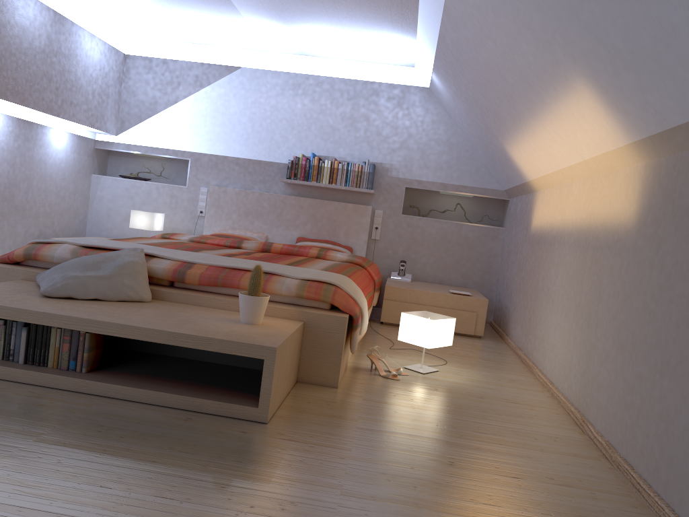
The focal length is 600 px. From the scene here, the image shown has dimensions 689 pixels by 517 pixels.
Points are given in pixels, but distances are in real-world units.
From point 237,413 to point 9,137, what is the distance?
375 cm

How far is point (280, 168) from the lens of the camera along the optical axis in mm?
5981

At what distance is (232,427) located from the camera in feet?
7.38

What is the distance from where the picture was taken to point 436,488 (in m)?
1.95

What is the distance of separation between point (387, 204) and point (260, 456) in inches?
162

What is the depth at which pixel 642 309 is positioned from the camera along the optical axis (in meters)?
2.35

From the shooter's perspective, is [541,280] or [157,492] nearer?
[157,492]

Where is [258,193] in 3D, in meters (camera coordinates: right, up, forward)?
(-0.85, 0.64, 5.92)

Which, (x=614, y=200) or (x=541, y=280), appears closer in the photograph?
(x=614, y=200)

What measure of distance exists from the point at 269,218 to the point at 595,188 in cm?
346

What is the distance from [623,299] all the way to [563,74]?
1.04m

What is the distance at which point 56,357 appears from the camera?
2492 mm

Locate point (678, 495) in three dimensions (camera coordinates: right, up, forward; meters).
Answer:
(1.06, -0.75, 1.89)

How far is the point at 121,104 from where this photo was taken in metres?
6.11

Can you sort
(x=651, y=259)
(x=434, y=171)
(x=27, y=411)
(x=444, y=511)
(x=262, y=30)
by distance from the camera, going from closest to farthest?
1. (x=444, y=511)
2. (x=27, y=411)
3. (x=651, y=259)
4. (x=262, y=30)
5. (x=434, y=171)

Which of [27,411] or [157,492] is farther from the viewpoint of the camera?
[27,411]

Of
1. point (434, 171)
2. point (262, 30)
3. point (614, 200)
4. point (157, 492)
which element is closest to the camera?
point (157, 492)

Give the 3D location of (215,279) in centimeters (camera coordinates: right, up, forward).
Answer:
(-66, -11, 307)

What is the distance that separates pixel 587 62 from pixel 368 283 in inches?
85.8

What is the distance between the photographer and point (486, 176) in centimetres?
579

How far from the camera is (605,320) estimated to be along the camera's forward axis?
2735mm

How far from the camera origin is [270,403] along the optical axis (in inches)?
92.5

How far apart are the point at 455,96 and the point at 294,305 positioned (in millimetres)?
2799
